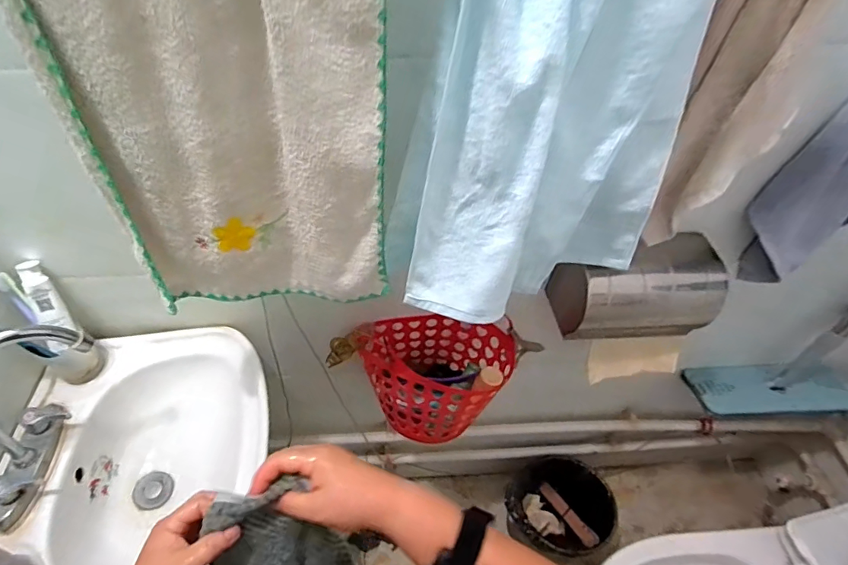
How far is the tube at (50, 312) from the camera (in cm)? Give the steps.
Edge pixels: (31, 259), (65, 349)
Physical size ≈ 14.5 cm
Size in pixels = √((65 − 31)² + (349 − 259)²) = 96 px
Focal length ≈ 470 px
Distance = focal length × physical size / size in pixels = 470 × 14.5 / 96 = 71.0 cm
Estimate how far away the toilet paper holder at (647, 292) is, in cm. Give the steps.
Edge pixels: (554, 316), (727, 272)
Physical size ≈ 27.5 cm
Size in pixels = √((727 − 554)² + (316 − 272)²) = 179 px
Distance = focal length × physical size / size in pixels = 470 × 27.5 / 179 = 72.2 cm
